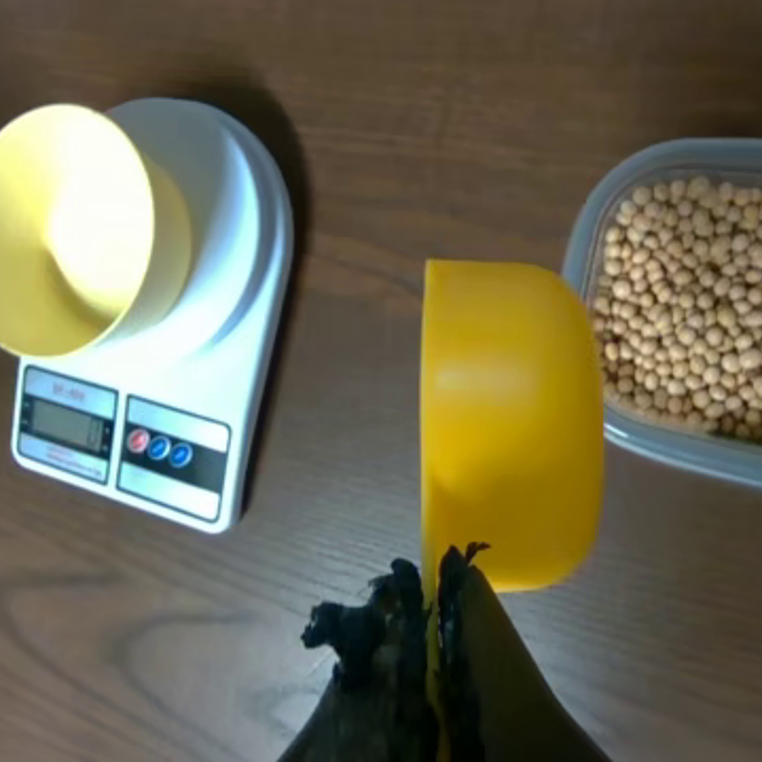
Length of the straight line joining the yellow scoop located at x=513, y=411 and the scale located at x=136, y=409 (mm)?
about 312 mm
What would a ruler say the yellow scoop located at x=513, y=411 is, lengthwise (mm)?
about 55 mm
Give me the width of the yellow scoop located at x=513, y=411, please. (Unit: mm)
about 30 mm
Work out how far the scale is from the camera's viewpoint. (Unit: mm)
about 373 mm
